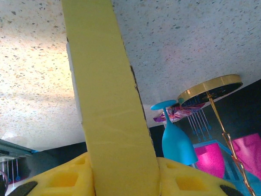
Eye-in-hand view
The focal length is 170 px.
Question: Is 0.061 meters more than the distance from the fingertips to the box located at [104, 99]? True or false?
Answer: true

